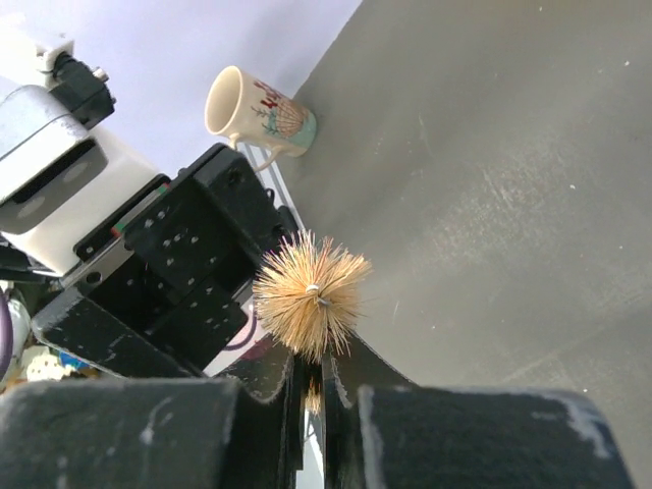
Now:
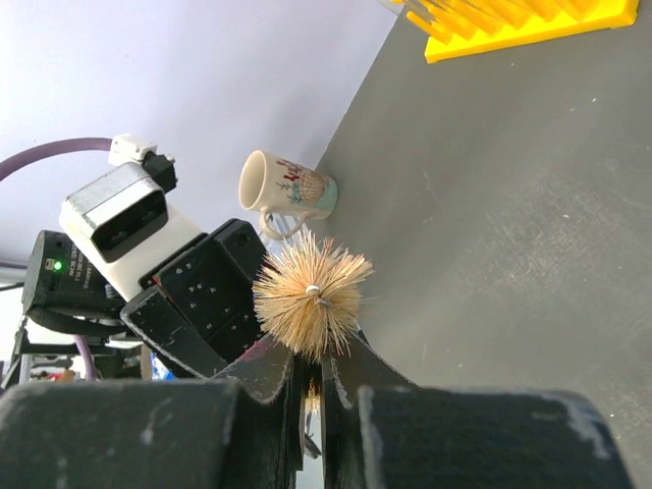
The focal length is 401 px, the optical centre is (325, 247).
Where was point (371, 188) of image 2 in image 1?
[356, 129]
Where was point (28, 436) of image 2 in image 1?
on the gripper
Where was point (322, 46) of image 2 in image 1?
out of view
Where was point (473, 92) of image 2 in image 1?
[489, 34]
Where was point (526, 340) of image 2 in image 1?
[508, 310]
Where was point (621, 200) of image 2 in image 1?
[636, 177]
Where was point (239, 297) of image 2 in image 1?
[228, 244]
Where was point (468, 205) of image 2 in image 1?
[465, 161]
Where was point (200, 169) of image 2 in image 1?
[159, 79]
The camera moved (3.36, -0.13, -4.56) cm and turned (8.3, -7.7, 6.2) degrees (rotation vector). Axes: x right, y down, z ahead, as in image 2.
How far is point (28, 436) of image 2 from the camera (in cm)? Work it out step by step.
In image 1: it moves with the camera, so can't triangulate
Depth ≈ 3.1 cm
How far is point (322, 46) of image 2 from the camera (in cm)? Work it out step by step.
In image 1: out of view, so can't triangulate
Depth ≈ 63.0 cm
